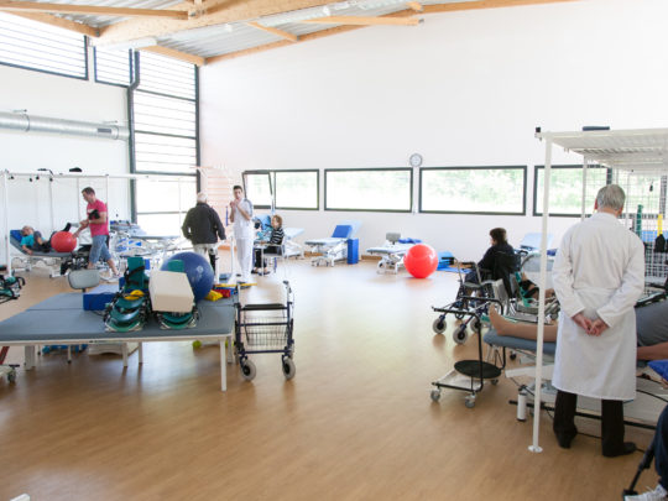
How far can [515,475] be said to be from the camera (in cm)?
277

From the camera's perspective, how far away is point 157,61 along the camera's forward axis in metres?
13.7

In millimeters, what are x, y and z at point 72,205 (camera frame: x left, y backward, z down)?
(5779, -11848, -987)

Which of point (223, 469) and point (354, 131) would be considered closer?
point (223, 469)

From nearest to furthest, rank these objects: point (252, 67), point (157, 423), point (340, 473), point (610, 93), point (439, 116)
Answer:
1. point (340, 473)
2. point (157, 423)
3. point (610, 93)
4. point (439, 116)
5. point (252, 67)

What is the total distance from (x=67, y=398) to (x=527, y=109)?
9034 millimetres

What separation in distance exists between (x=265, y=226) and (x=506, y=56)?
19.2 feet

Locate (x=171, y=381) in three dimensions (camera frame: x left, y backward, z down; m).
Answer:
(1.30, -4.25, 1.05)

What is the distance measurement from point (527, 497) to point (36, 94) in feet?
39.6

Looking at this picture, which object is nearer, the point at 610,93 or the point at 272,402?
the point at 272,402

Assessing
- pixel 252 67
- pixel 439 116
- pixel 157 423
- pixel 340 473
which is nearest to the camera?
pixel 340 473

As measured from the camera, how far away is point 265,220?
12189mm

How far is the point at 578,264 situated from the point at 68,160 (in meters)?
11.6

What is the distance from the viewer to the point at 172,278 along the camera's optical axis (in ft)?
14.0

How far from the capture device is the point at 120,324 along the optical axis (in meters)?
3.98

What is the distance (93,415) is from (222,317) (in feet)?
3.84

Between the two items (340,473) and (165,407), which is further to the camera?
(165,407)

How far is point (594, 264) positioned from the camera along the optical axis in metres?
2.87

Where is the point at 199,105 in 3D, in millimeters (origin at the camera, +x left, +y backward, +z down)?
(3730, -14777, -4040)

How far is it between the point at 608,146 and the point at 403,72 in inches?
333

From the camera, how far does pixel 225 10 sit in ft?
29.6

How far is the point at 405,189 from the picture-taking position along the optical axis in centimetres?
1165

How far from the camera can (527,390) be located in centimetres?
350
